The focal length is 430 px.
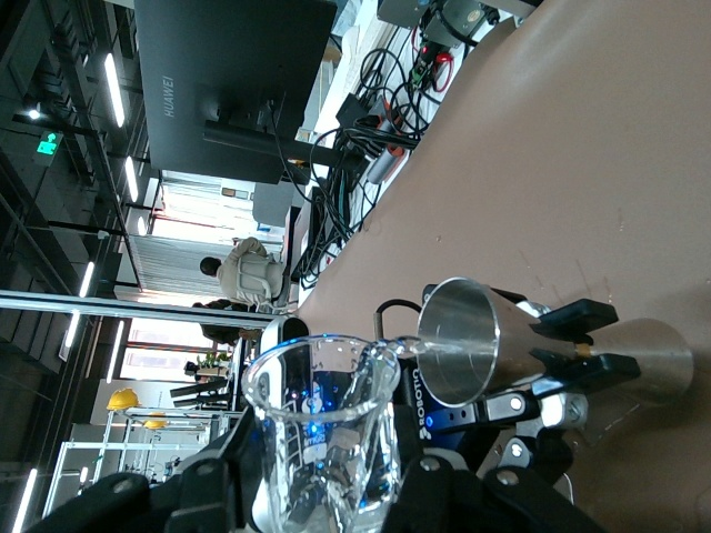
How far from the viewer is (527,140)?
39.8 centimetres

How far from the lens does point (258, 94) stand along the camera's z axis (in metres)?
0.85

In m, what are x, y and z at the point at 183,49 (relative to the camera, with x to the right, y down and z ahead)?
(-0.308, -0.385, 0.751)

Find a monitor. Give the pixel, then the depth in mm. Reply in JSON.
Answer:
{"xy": [222, 89], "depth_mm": 832}

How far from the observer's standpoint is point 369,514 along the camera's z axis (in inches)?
5.42

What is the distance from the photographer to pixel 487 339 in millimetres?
173

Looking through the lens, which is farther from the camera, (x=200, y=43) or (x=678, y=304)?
(x=200, y=43)

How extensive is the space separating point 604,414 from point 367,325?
1.584 ft

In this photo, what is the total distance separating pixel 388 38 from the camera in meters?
0.88

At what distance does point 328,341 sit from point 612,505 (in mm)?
239

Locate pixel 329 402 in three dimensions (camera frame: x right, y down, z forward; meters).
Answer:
(-0.011, 0.050, 0.159)

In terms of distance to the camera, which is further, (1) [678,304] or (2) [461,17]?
(2) [461,17]

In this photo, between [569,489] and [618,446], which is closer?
[618,446]

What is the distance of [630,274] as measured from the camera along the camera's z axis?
28.0 centimetres

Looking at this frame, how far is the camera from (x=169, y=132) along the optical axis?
36.62 inches

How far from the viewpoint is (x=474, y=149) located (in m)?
0.48

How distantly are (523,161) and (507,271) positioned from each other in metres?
0.10

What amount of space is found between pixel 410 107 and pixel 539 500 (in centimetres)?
68.8
